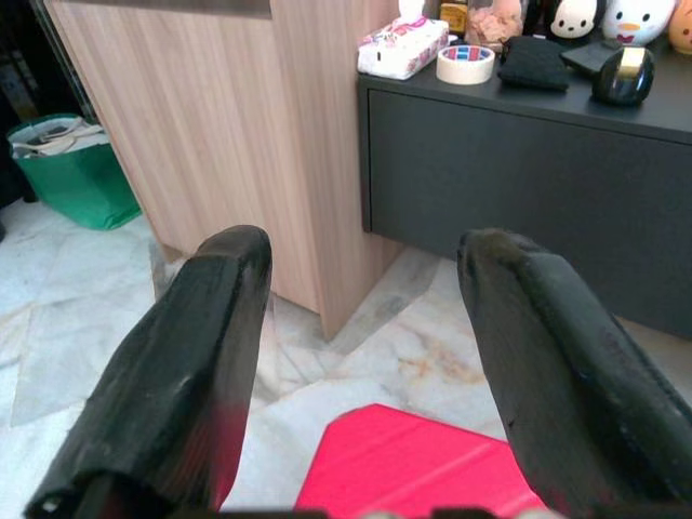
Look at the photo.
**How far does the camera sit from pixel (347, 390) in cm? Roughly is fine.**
92 centimetres

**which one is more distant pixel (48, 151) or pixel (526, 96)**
Pixel (48, 151)

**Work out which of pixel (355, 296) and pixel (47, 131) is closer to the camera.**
Pixel (355, 296)

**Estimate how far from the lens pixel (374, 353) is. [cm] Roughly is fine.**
98 centimetres

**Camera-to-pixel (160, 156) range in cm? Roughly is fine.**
91 centimetres

